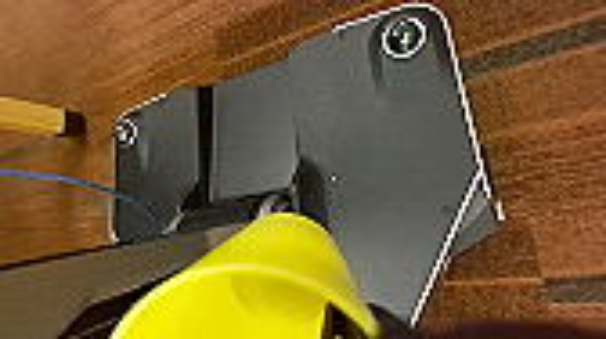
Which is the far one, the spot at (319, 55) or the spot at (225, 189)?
The spot at (225, 189) is the farther one.
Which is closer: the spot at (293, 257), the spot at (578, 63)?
The spot at (293, 257) is in front.
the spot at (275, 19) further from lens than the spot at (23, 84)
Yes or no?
no
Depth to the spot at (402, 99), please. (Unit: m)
About 0.423 m.
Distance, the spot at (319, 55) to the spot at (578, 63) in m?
About 0.472 m apart.
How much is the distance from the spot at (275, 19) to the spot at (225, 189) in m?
Straight line: 0.495 m.
